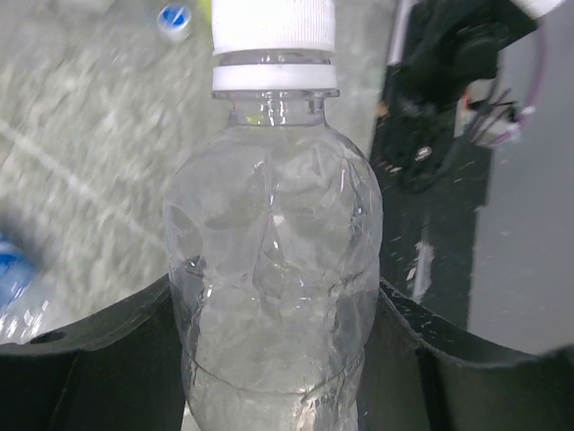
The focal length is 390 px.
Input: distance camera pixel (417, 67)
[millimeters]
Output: 361 mm
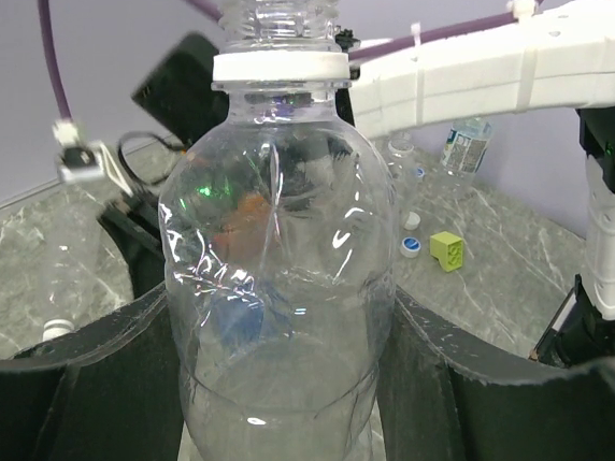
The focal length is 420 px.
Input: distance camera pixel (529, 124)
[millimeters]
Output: 736 mm
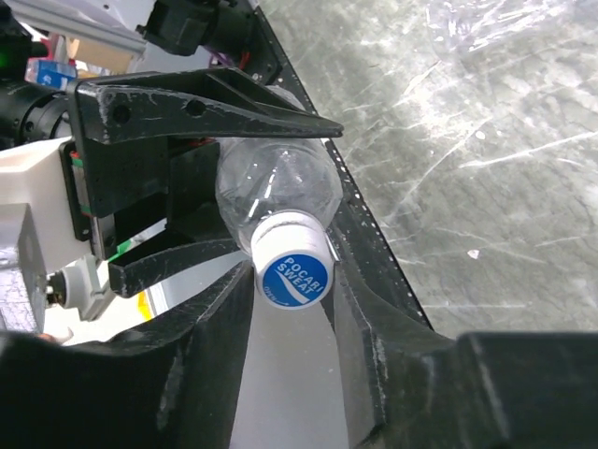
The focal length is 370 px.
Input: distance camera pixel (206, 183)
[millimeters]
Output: 236 mm
